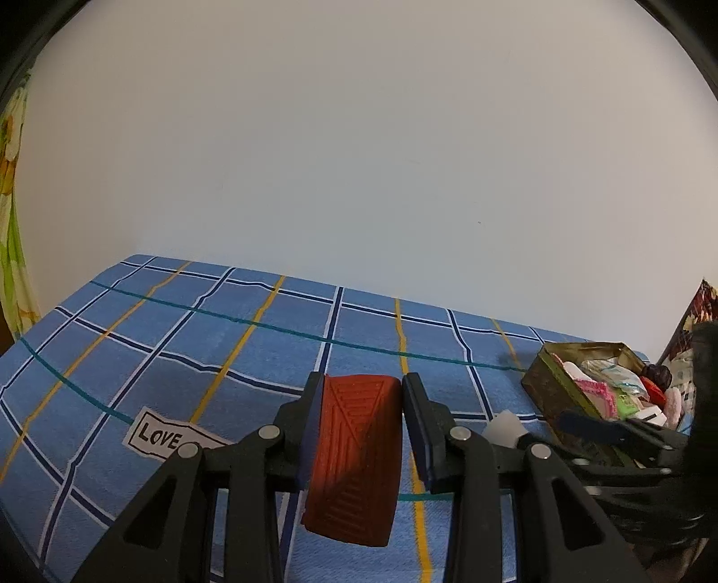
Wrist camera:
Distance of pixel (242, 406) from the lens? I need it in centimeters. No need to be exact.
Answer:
Approximately 19 centimeters
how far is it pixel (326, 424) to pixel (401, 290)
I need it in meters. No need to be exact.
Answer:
Approximately 0.30 meters
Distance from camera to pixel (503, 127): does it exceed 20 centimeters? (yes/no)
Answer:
Yes
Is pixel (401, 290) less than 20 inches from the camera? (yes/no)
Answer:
Yes
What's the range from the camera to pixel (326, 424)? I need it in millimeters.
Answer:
Approximately 103 millimeters
